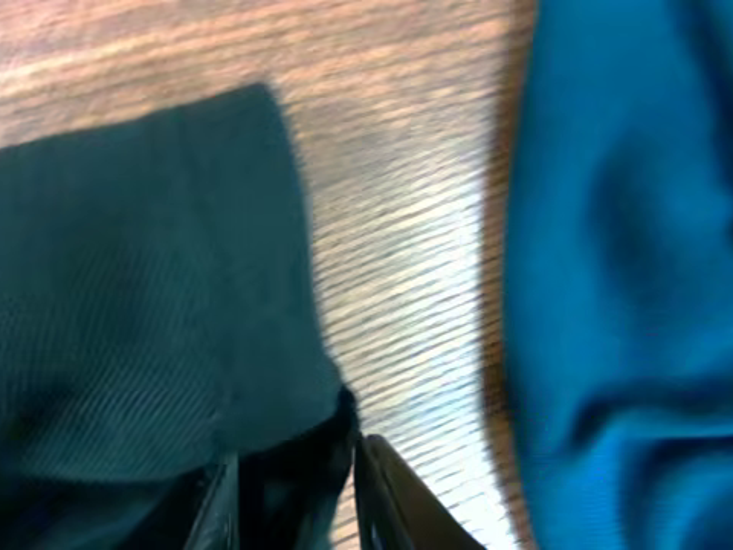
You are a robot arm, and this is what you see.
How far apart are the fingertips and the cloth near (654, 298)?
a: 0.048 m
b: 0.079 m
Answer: b
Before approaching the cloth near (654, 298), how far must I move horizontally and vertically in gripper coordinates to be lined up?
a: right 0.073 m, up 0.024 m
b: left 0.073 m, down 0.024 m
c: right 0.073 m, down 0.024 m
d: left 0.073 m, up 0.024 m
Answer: a
